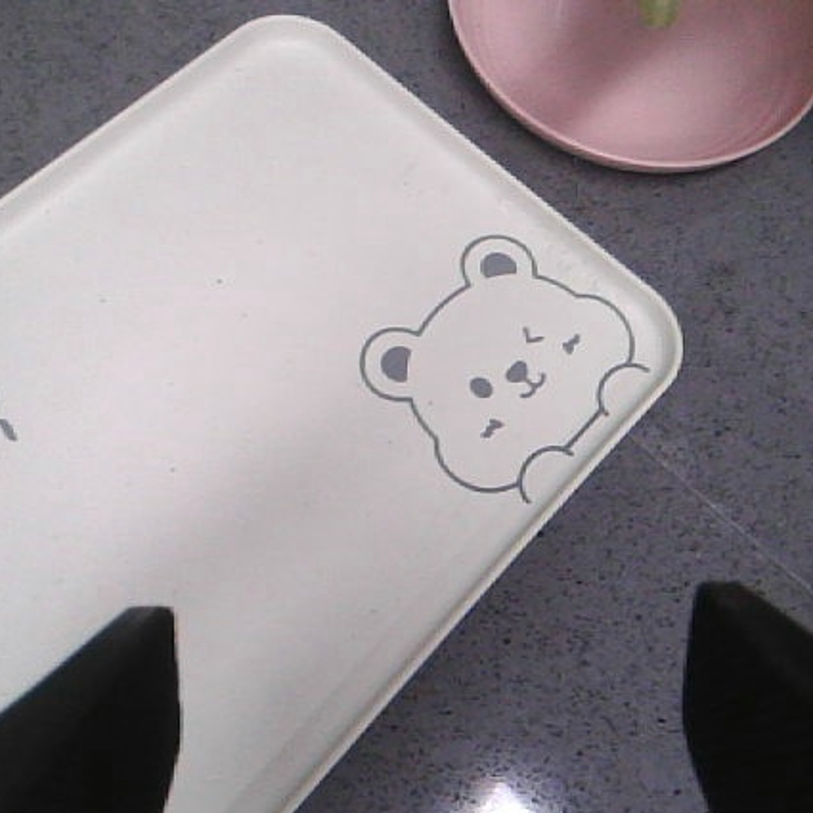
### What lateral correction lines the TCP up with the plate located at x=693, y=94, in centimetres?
14.4 to the right

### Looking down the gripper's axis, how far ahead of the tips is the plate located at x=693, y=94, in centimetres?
41.3

